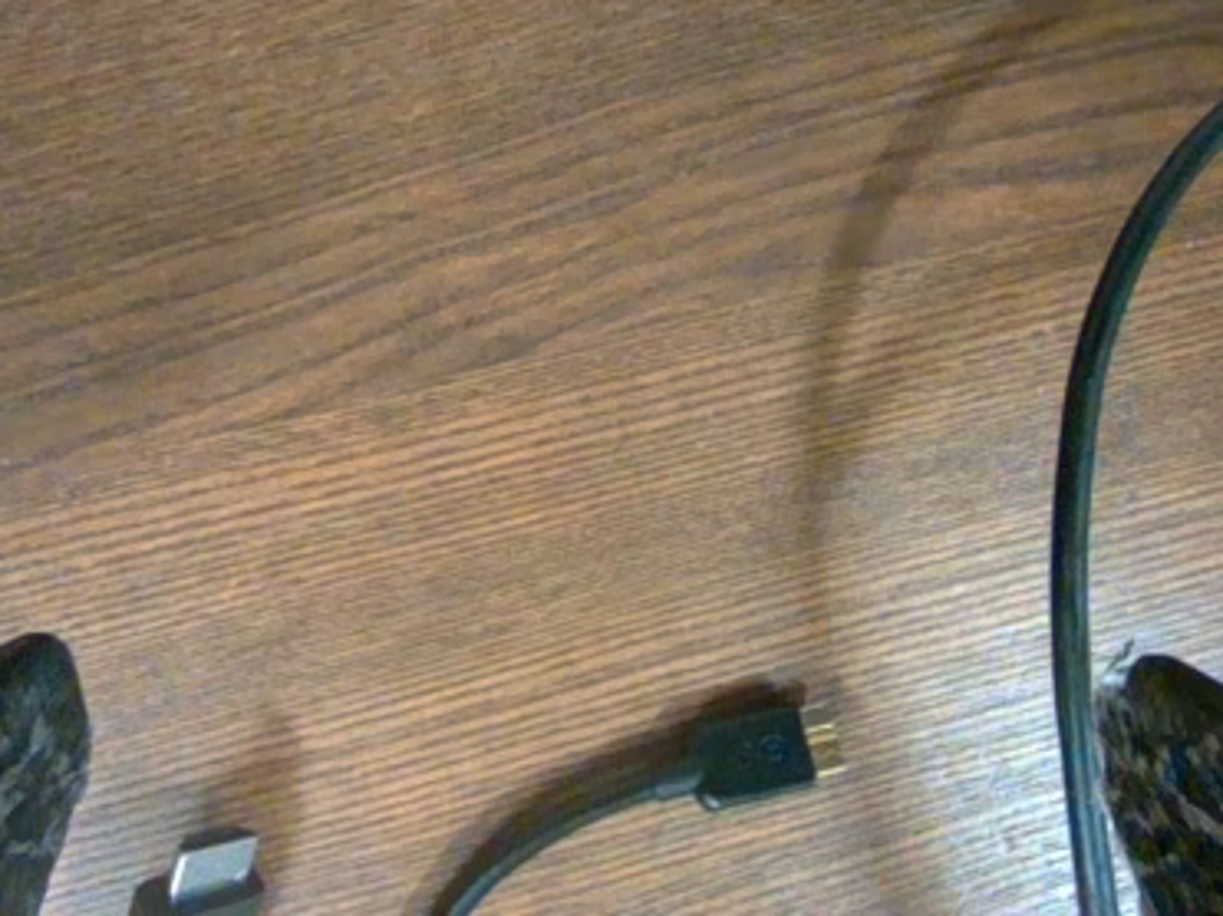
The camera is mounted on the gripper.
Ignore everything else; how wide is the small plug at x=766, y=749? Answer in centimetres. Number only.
1.6
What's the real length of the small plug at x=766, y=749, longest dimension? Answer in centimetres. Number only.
2.8
